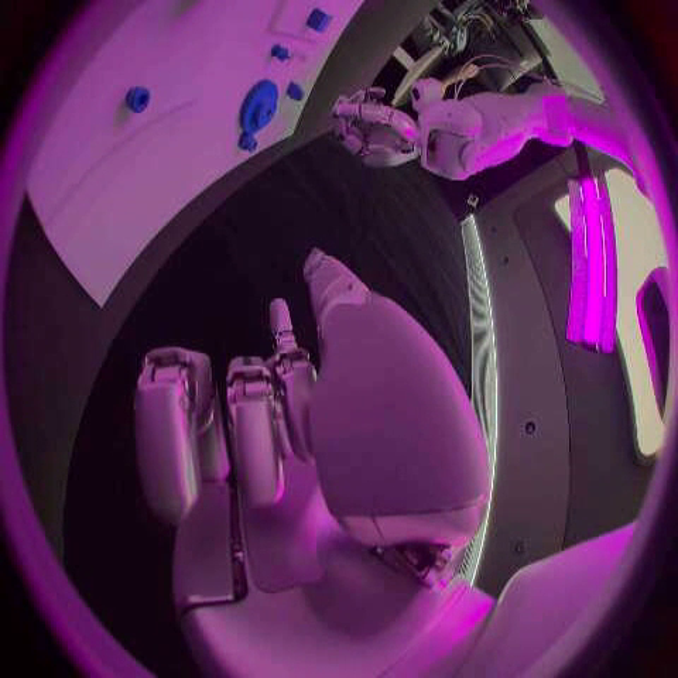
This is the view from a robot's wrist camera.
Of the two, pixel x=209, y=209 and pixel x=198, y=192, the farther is pixel x=209, y=209.
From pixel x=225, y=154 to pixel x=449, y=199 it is three hundred six centimetres.
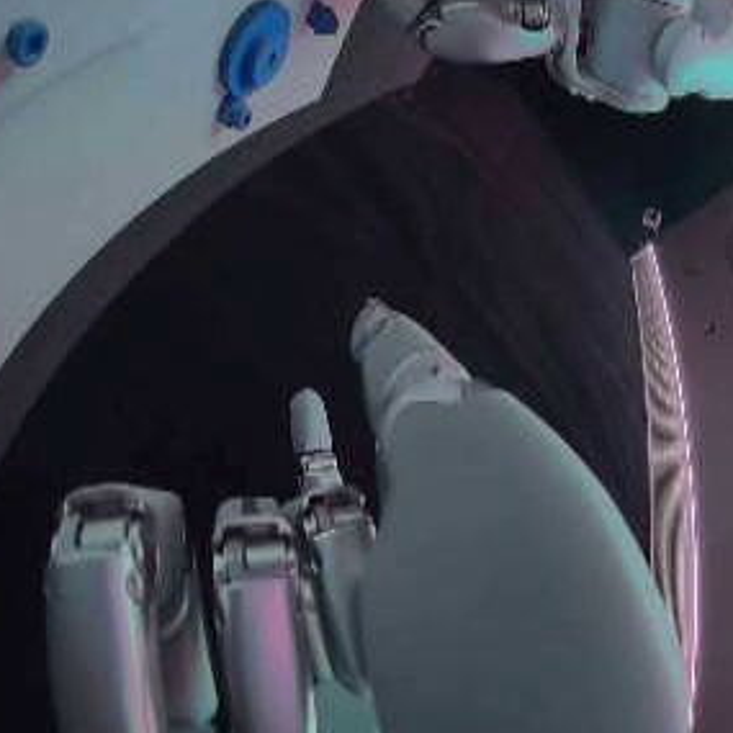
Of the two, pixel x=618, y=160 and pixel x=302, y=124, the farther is pixel x=618, y=160.
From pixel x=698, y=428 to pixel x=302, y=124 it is one hundred eighty-seven centimetres.
